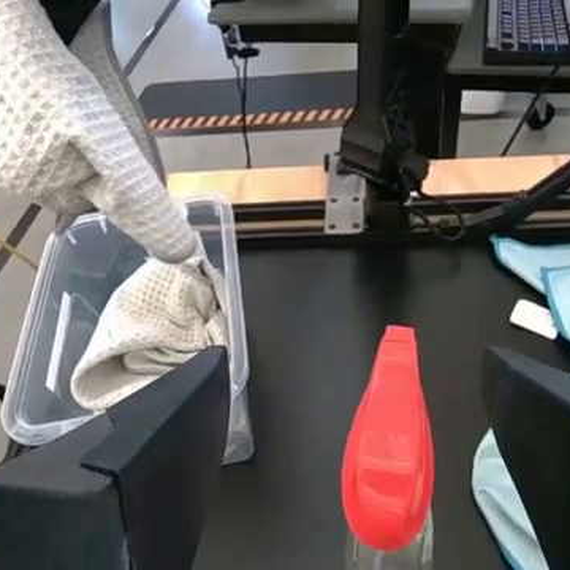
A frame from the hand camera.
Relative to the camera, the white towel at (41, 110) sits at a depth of 26 centimetres.
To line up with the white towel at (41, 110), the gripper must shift left.
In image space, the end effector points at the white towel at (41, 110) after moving up.
